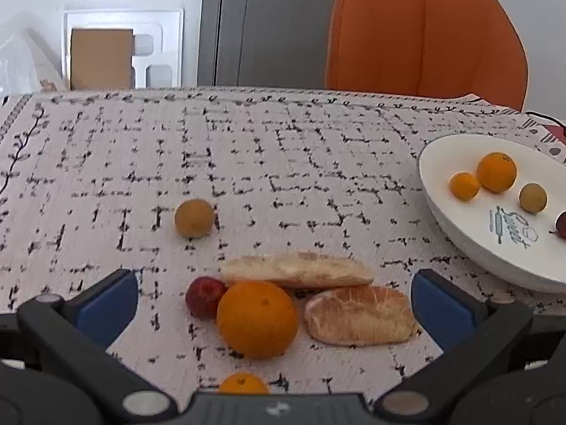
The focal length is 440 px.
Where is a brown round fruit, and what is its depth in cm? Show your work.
Position in the image: (194, 218)
Edges: (174, 219), (215, 219)
Size in pixels = 215 - 174 = 41 px
Real size ≈ 2.7 cm
Distance = focal length · real size / size in pixels = 440 · 2.7 / 41 = 29.0 cm
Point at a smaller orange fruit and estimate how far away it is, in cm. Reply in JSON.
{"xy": [243, 383], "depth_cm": 18.8}
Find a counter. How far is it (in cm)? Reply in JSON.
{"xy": [91, 153], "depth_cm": 36.2}
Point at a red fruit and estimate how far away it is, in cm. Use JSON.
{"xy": [203, 297], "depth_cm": 23.1}
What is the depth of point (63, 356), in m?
0.069
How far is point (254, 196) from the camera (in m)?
0.337
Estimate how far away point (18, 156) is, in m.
0.343
